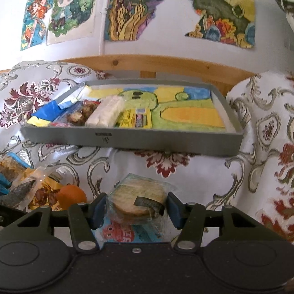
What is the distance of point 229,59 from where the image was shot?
1.470ft

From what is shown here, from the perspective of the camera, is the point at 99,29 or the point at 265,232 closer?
the point at 265,232

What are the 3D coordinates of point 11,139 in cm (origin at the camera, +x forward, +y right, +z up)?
(25.1, -26.1, 1.8)

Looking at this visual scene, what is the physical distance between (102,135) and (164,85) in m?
0.259

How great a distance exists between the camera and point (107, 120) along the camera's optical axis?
0.777ft

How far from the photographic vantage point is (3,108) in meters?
0.280

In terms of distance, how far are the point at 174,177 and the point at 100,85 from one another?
351mm

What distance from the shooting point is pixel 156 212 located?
0.394 feet

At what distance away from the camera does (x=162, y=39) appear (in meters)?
0.478

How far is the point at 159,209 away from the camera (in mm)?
121

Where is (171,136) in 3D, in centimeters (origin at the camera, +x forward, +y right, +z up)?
(20.2, 2.9, 1.2)

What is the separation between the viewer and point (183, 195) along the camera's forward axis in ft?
0.601

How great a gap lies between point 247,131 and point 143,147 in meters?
0.163

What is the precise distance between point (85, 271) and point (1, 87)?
492mm

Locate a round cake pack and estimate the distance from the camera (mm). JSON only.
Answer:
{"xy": [138, 201], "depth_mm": 124}

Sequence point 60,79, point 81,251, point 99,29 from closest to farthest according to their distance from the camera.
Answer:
1. point 81,251
2. point 60,79
3. point 99,29

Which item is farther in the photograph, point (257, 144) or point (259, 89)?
point (259, 89)

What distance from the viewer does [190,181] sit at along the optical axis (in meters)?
0.191

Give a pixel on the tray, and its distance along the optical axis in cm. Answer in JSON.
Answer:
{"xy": [135, 140], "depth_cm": 21.6}
